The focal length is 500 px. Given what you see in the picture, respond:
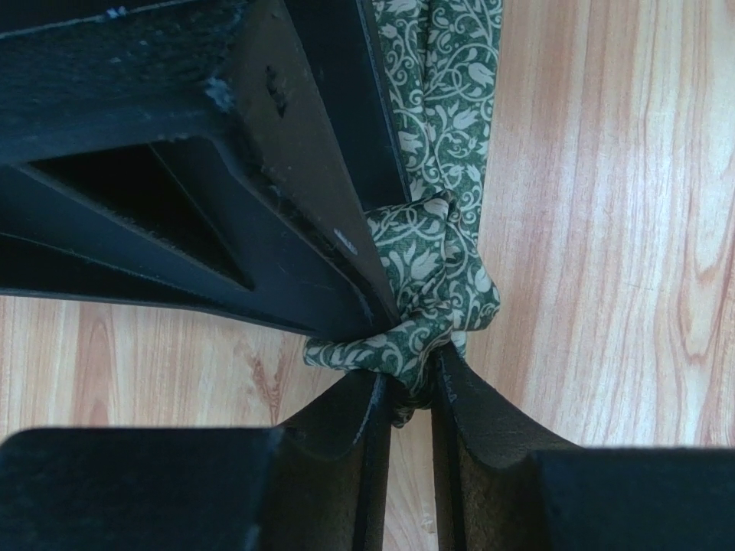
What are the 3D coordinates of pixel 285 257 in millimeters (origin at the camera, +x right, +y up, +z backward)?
(-13, 3, -83)

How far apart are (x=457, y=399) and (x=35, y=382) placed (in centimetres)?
16.2

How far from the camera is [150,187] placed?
0.067 metres

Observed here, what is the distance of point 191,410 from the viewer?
17.1 centimetres

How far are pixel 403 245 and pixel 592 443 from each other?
8.4 centimetres

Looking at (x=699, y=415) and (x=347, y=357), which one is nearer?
(x=347, y=357)

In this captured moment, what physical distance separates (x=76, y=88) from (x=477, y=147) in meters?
0.108

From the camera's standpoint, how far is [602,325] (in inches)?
5.56

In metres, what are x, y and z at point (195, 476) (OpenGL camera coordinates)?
(-0.011, -0.013, -0.033)

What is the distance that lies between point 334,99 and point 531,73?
65 mm

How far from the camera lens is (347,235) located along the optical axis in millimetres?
74

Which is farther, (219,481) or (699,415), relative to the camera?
(699,415)

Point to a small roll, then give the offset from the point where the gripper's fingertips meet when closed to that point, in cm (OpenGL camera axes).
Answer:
(431, 275), offset (0.3, 2.0, 2.1)

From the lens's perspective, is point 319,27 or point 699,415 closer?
point 319,27

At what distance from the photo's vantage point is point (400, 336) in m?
0.115

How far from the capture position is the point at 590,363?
142 millimetres

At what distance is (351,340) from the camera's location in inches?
4.42

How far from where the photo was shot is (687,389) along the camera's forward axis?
0.136 metres
